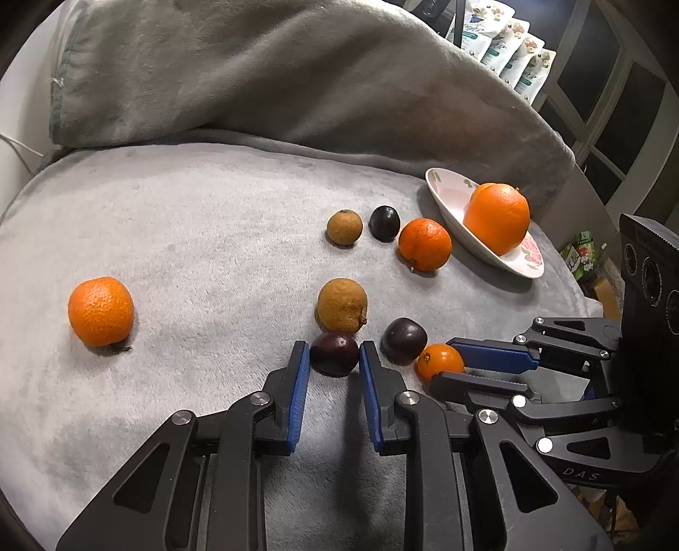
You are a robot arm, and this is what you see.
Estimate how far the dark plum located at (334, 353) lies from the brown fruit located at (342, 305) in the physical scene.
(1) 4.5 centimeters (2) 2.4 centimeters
2

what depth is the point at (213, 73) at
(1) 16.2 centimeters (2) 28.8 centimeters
1

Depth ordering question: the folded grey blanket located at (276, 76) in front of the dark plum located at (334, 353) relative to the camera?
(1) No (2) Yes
1

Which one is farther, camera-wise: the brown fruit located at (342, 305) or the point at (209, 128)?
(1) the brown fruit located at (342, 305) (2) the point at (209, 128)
2

